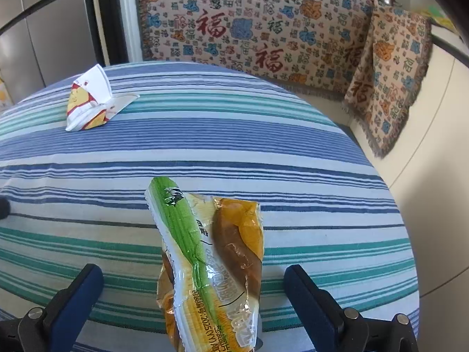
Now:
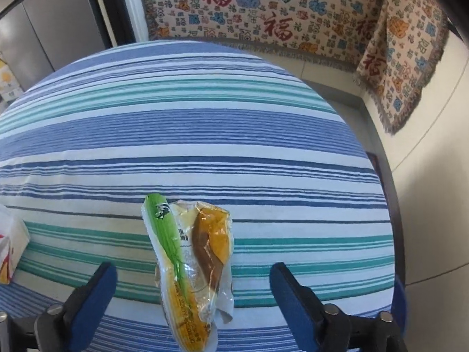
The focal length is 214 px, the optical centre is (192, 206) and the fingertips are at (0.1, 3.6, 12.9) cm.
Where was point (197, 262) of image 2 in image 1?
[223, 265]
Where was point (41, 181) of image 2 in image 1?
[23, 184]
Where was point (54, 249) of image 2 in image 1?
[28, 260]
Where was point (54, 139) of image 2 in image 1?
[42, 144]
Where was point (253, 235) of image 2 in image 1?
[274, 244]
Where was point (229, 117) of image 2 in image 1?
[233, 127]
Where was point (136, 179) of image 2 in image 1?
[132, 183]
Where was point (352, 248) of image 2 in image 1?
[377, 253]
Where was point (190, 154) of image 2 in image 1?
[195, 159]
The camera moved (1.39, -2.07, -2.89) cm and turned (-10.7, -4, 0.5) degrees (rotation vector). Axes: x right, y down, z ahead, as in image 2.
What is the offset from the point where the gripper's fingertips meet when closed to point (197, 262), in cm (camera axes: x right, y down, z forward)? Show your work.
Same point in image 1: (223, 265)
Lens distortion: small
Corrected for the turn = (223, 265) rotated by (10.7, 4, -0.5) degrees = (238, 224)
Disparity in x = 238 - 197 = 41 px
Pixels from centre = 238 - 192 = 46 px
Depth = (focal length * move right - pixels from centre * move ahead) / disparity = (214 * 1.39 - 46 * (-2.89)) / 41 = (297.46 - (-132.94)) / 41 = 430.4 / 41 = 10.5 cm
Right of the camera = (x - centre x) * depth / focal length = (197 - 192) * 10.5 / 214 = 0.2 cm
Down from the camera = (y - centre y) * depth / focal length = (262 - 206) * 10.5 / 214 = 2.7 cm
Offset = (right, down, depth) - fingertips = (0.2, 2.7, 10.5) - (0.1, 3.6, 12.9) = (0.1, -0.9, -2.4) cm
Between the fingers? maybe
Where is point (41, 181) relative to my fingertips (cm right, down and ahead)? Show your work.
Same point in image 1: (23, 184)
Lens distortion: large, but it mostly cancels out here
Corrected for the turn = (23, 184) rotated by (10.7, 4, -0.5) degrees = (40, 146)
Disparity in y = 146 - 181 = -35 px
Pixels from centre = 146 - 206 = -60 px
Depth = (focal length * move down - pixels from centre * move ahead) / disparity = (214 * (-2.07) - (-60) * (-2.89)) / (-35) = (-442.98 - 173.4) / (-35) = -616.38 / (-35) = 17.6 cm
Right of the camera ~ -15.3 cm
Down from the camera ~ -2.6 cm
Offset = (right, down, depth) - fingertips = (-15.3, -2.6, 17.6) - (0.1, 3.6, 12.9) = (-15.4, -6.2, 4.7) cm
Between the fingers? no
